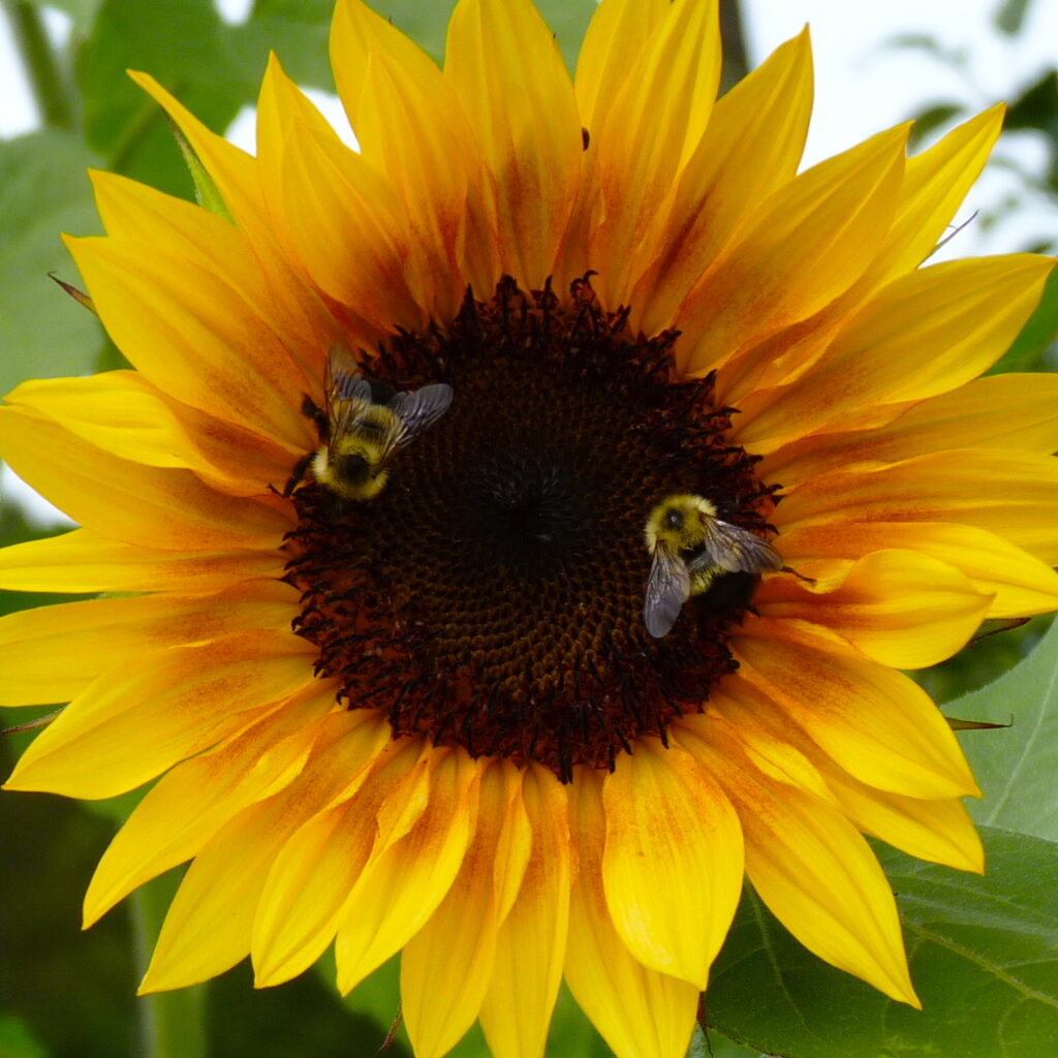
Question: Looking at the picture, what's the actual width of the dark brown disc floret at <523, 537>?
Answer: about 59 millimeters

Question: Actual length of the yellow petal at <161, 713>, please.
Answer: about 38 millimeters

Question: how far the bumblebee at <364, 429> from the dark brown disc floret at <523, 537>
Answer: about 28 millimeters

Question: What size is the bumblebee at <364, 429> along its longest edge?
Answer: about 23 millimeters

